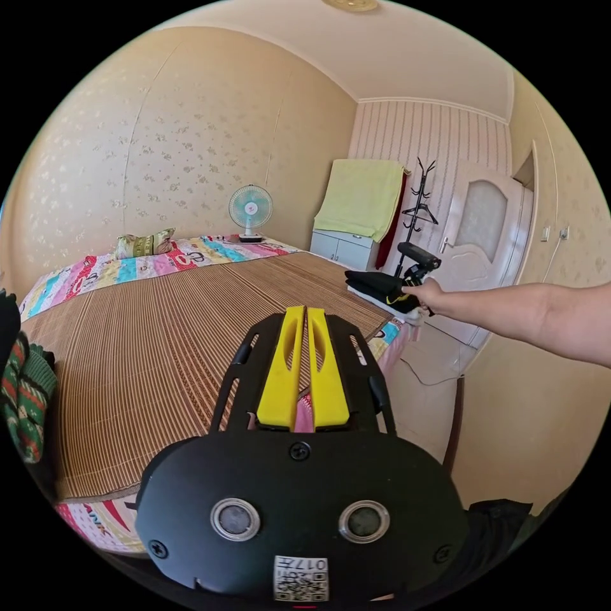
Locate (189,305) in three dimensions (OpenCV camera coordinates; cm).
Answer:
(-48.0, -2.4, 64.1)

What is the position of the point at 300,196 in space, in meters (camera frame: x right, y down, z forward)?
(-0.120, -1.765, 2.445)

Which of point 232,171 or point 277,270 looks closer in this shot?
point 277,270

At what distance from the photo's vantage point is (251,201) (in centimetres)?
158.0

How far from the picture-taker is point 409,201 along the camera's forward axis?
2.13 meters

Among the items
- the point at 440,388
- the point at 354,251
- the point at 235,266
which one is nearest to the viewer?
the point at 235,266

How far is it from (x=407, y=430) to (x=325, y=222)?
2.89 metres

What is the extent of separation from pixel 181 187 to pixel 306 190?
72.46 inches

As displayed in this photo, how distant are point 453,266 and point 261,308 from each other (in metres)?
2.78

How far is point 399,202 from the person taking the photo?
213.8cm

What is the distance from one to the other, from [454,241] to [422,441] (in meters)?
2.54

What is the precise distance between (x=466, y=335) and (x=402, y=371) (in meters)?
1.58

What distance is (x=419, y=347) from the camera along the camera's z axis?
2064 millimetres

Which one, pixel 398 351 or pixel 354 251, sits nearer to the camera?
pixel 398 351

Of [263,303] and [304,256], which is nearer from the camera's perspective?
[263,303]

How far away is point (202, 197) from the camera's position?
150.4 centimetres

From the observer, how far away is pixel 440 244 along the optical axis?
2.13 metres

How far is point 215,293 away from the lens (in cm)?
76.1

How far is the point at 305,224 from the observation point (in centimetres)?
278.2

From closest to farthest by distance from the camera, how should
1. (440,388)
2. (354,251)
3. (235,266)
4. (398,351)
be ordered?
(398,351) → (235,266) → (440,388) → (354,251)

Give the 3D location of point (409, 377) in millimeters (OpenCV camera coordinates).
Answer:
(1061, 687, 1630)

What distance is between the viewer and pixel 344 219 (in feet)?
8.18

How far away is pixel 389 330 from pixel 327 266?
29.83 inches
